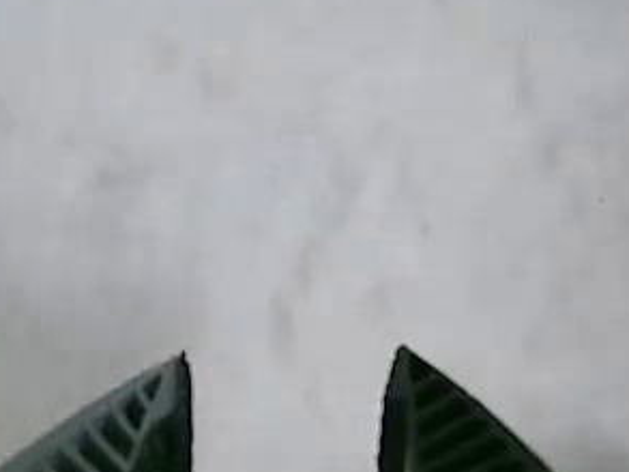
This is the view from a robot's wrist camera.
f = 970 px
### When you look at this photo, can you tell me which of the two, point (39, 464) or point (348, 125), is positioned farther away from the camera that took it?
point (348, 125)

### Give the depth of point (129, 408) relative to the camera. (Unit: millimeters) No need to be exact. Number only.
115

### What's the distance to point (335, 243) from the camera position? (Unit: millimeters) No need to be exact. Number only.
186

